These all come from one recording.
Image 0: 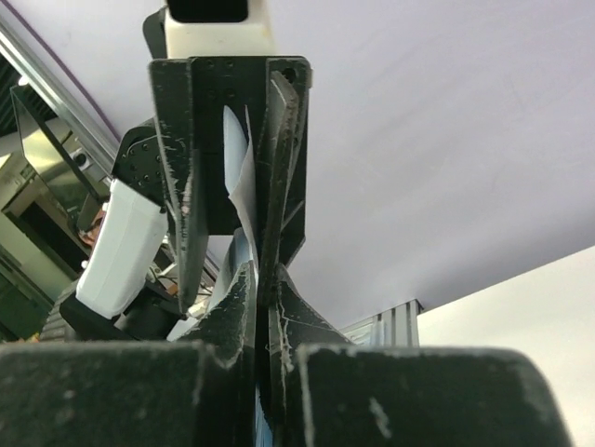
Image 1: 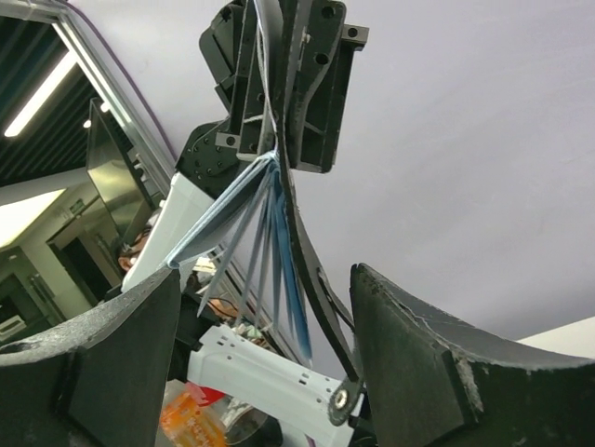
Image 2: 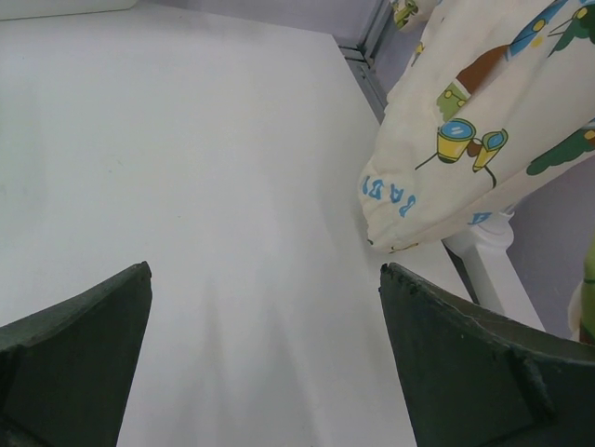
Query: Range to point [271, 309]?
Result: ~25.6cm
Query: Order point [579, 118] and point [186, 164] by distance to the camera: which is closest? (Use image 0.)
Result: point [186, 164]
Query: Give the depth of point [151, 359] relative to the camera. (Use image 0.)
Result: ~3.3cm
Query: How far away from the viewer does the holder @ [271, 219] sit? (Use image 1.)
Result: ~13.7cm
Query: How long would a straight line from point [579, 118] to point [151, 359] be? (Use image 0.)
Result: ~66.5cm
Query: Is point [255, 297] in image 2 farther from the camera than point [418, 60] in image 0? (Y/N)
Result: N
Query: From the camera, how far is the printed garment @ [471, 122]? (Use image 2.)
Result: ~21.2cm
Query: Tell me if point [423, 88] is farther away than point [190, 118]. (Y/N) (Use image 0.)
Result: Y
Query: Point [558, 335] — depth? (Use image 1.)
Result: ~59.8cm
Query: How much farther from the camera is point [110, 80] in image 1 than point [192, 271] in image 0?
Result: 59.2cm
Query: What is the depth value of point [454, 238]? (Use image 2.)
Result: ~34.7cm
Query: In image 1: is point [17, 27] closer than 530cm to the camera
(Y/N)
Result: Y
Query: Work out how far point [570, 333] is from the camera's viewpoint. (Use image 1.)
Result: ~58.7cm
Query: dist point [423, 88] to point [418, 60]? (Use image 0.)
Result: ~3.8cm
